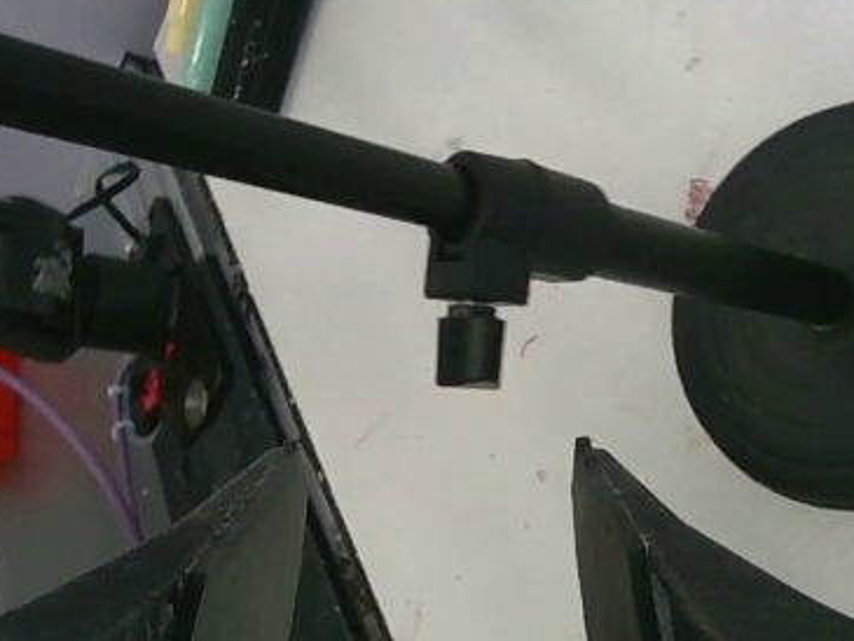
Query: How wide must the gripper open to fit around the small knob @ (471,347) (cm)? Reply in plain English.
Result: Around 1.2cm across.
Query: Camera distance of the thin pole @ (190,132) (cm)? Reply in plain English.
Result: About 13.6cm.
Query: How far is the small knob @ (471,347) from where the picture was taken (cm)? Reply in plain English.
Result: 16.8cm from the camera.
